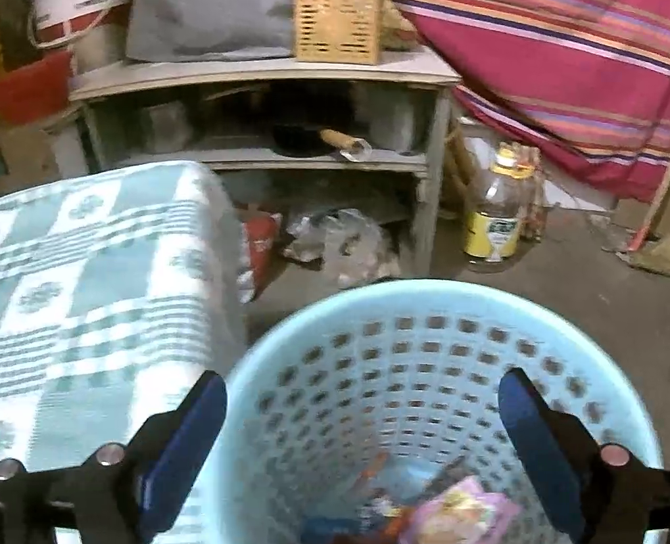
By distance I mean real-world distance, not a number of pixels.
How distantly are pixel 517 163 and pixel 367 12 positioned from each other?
1.779 feet

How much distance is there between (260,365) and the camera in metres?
0.22

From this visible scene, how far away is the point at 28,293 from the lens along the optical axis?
298 millimetres

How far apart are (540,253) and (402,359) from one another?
102.2cm

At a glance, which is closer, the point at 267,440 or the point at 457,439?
the point at 267,440

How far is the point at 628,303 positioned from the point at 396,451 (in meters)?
0.98

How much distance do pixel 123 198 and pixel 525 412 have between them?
0.45 m

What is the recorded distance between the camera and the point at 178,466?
0.08 m

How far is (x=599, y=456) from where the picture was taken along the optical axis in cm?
6.5

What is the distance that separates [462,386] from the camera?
31.0 centimetres

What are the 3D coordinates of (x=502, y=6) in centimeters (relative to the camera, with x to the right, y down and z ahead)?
(41.5, -67.5, 80.1)

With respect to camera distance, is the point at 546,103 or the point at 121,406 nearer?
the point at 121,406

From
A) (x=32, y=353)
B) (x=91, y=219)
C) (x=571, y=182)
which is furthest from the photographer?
(x=571, y=182)

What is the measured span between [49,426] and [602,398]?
357 millimetres

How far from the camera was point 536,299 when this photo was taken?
985mm

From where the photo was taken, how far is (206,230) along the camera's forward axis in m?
0.38

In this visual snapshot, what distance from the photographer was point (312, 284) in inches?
40.75

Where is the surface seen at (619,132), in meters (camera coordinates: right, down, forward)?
(0.898, -0.442, 0.994)

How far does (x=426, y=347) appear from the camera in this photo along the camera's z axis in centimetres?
29.5

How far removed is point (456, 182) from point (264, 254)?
55.1cm

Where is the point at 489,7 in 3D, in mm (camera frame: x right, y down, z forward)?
(380, -668, 806)

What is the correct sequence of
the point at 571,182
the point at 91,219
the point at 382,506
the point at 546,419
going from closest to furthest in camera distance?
the point at 546,419, the point at 382,506, the point at 91,219, the point at 571,182

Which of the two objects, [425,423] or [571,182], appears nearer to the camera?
[425,423]
